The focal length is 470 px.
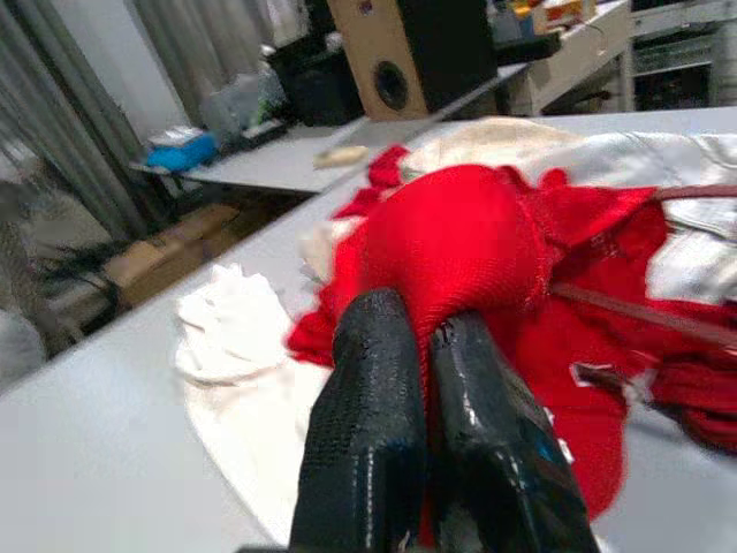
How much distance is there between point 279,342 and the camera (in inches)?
18.06

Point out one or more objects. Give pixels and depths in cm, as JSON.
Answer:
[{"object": "speaker", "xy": [408, 52], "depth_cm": 91.5}]

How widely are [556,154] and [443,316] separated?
1.207 ft

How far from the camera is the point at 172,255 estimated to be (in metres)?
1.22

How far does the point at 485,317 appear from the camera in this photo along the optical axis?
8.3cm

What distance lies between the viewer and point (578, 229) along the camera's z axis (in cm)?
25.5

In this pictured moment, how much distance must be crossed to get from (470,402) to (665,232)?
0.26 meters

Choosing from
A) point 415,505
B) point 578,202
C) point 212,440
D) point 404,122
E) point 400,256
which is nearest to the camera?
point 415,505

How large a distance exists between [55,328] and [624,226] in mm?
1190

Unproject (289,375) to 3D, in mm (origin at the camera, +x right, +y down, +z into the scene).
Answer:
(-71, 87, 407)

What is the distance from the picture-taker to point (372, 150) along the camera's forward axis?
0.91 m

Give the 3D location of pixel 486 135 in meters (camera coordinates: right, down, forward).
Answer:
(0.141, -0.171, 0.574)

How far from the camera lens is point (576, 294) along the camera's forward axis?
0.26 m

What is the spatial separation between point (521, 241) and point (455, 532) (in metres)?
0.06

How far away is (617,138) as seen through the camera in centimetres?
38.6

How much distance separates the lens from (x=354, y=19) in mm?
977

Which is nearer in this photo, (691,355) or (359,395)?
(359,395)

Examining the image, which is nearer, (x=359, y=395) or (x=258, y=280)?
(x=359, y=395)
